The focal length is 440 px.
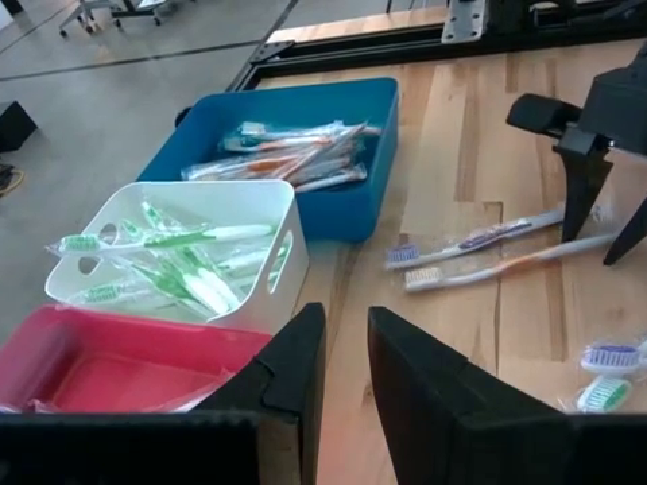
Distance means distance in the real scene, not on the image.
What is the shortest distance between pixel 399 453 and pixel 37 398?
0.382 m

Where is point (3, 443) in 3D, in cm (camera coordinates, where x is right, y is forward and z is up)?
(-2.6, 3.4, -1.7)

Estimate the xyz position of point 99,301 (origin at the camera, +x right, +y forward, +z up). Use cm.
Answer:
(-18.4, 34.9, -4.8)

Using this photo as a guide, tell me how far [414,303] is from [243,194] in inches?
6.82

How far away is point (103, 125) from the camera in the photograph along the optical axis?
269.2cm

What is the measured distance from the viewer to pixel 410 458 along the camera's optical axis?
2.97 inches

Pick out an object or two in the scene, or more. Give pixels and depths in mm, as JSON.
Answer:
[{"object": "pink bin", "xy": [101, 377], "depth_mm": 369}]

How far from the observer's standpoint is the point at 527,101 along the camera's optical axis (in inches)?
13.82

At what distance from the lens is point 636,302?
1.017ft

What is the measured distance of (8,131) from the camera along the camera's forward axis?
2.717 meters

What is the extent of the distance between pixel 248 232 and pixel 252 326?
0.104 meters

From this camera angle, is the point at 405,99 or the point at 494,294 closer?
the point at 494,294

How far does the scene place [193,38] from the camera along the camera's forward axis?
3321mm

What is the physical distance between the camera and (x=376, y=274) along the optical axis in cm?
38.1

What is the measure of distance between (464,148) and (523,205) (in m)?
0.100

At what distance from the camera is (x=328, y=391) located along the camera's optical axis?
31.9 cm

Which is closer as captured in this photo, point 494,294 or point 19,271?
point 494,294

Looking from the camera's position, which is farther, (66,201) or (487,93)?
(66,201)
